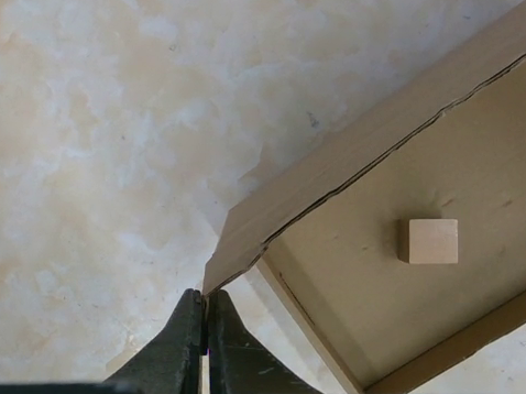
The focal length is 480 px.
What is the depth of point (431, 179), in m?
0.275
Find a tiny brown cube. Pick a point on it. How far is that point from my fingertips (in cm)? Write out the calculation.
Where the fingertips would meet: pixel (206, 303), depth ≈ 14.9 cm
Tiny brown cube: pixel (433, 241), depth ≈ 25.5 cm
Forward = object depth − fingertip depth = 25.5 − 14.9 = 10.6 cm
Right of the fingertips ≈ 12.2 cm
Down from the fingertips ≈ -1.9 cm
Total distance = √(forward² + right² + down²) = √(10.6² + 12.2² + (-1.9)²) = 16.3 cm
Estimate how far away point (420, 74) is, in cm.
27.4
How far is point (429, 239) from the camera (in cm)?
25.5
